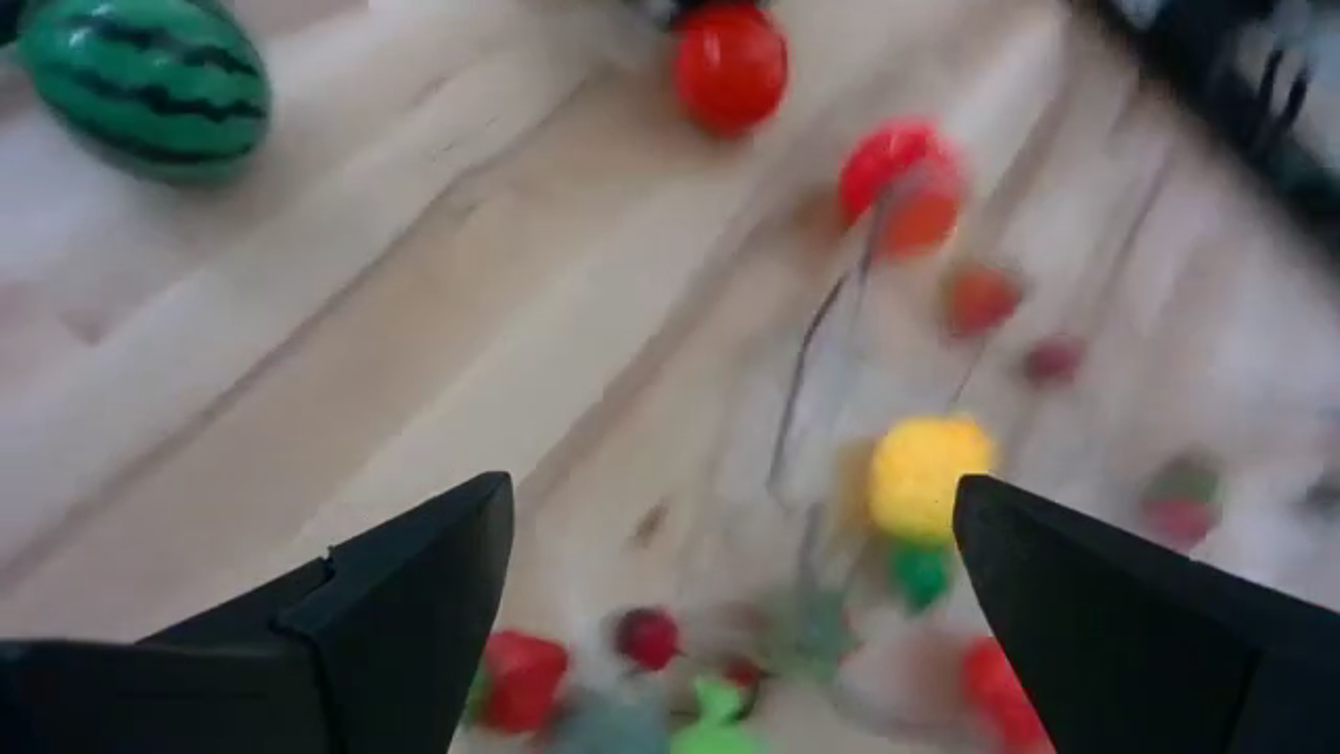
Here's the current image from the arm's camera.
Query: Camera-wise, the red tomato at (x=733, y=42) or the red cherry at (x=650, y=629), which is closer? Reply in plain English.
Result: The red cherry is in front.
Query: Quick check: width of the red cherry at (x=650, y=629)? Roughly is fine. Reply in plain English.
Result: 1 inch, roughly.
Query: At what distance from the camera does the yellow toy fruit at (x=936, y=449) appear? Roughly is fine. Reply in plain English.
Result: 11 inches or so.
